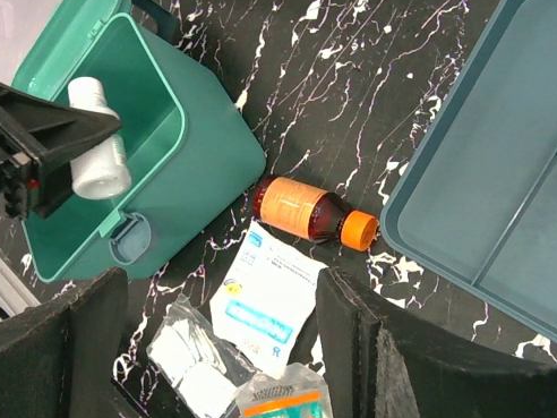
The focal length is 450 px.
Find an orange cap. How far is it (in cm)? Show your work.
Position in the image: (361, 225)
Edge pixels: (353, 248), (364, 213)
Apparent span = sqrt((364 - 353)**2 + (248 - 213)**2) = 37 px
Actual span ~ 2.8 cm
Depth = focal length * actual span / apparent span = 450 * 2.8 / 37 = 34.1 cm
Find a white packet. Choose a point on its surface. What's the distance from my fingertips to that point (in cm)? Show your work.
Where the fingertips would meet: pixel (221, 275), depth ~ 14.9 cm
White packet: pixel (263, 303), depth ~ 39.2 cm
Ahead = object depth - fingertip depth = 39.2 - 14.9 = 24.3 cm
Right of the fingertips ~ 2.4 cm
Down from the fingertips ~ 5.2 cm
Straight-line distance = sqrt(ahead**2 + right**2 + down**2) = sqrt(24.3**2 + 2.4**2 + 5.2**2) = 25.0 cm
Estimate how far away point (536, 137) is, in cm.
30.1
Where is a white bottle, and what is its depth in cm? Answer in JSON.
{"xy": [100, 172], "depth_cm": 34.4}
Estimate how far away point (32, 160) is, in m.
0.298
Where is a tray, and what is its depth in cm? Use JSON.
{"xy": [497, 206], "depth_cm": 31.0}
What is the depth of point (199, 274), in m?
0.461
